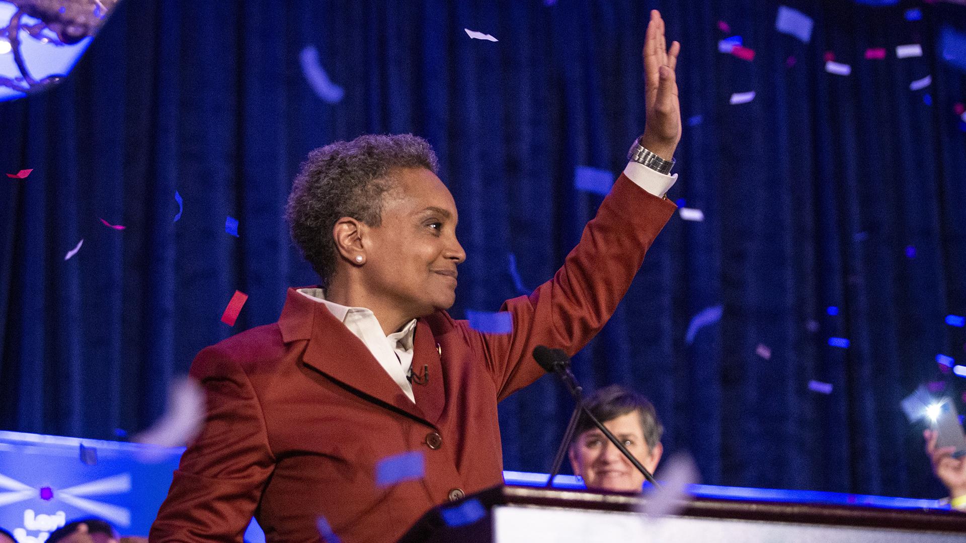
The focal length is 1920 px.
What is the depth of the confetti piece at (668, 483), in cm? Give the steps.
Opposite edges: (691, 456), (650, 519)
Actual span across the view ≈ 6.4 cm
Span in pixels = √((691 − 650)² + (519 − 456)²) = 75 px
Distance from the camera = focal length × actual span ÷ span in pixels = 1920 × 6.4 ÷ 75 = 163.8 cm
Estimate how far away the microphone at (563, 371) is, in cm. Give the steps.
Opposite edges: (548, 347), (548, 486)
Actual span across the view ≈ 20.0 cm
Span in pixels = 486 − 347 = 139 px
Distance from the camera = focal length × actual span ÷ span in pixels = 1920 × 20.0 ÷ 139 = 276.3 cm
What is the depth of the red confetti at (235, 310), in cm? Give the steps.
Opposite edges: (242, 292), (226, 324)
Actual span across the view ≈ 9.8 cm
Span in pixels = √((242 − 226)² + (324 − 292)²) = 36 px
Distance from the camera = focal length × actual span ÷ span in pixels = 1920 × 9.8 ÷ 36 = 522.7 cm
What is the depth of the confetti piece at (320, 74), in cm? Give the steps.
Opposite edges: (302, 50), (337, 103)
Actual span across the view ≈ 19.1 cm
Span in pixels = √((337 − 302)² + (103 − 50)²) = 64 px
Distance from the camera = focal length × actual span ÷ span in pixels = 1920 × 19.1 ÷ 64 = 573.0 cm
